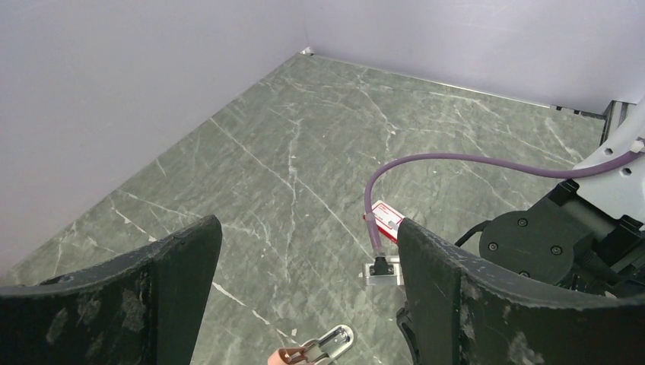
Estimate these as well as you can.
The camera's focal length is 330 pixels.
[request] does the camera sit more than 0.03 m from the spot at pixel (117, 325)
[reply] Yep
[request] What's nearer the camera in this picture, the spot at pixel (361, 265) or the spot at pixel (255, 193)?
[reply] The spot at pixel (361, 265)
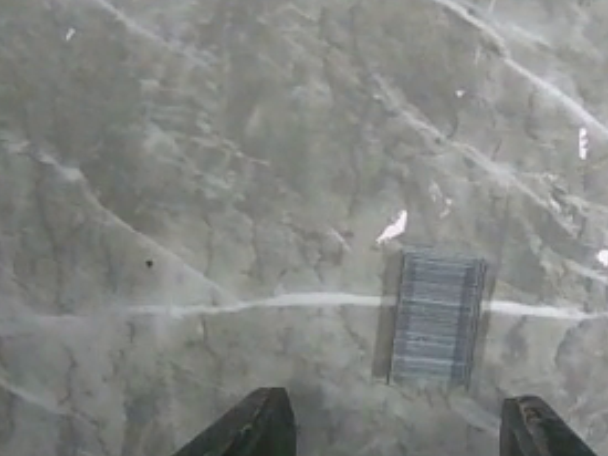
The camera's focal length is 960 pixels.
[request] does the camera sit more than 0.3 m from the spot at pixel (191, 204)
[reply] Nope
